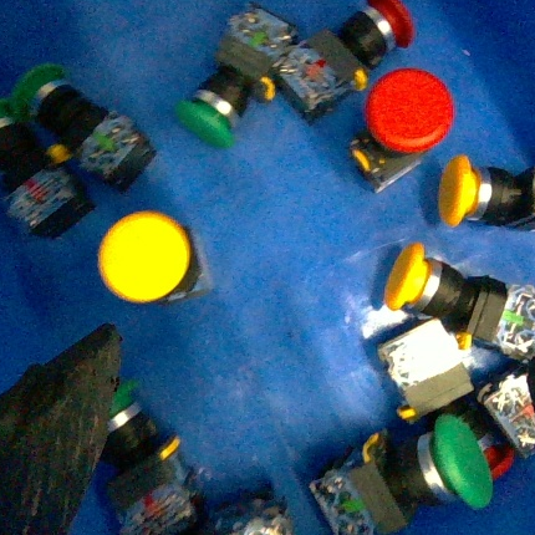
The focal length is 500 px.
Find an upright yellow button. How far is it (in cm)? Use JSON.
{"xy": [144, 255], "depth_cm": 20.4}
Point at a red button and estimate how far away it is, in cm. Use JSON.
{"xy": [409, 110], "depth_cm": 22.2}
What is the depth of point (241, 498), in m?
0.25
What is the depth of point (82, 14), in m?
0.30
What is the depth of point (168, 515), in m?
0.23
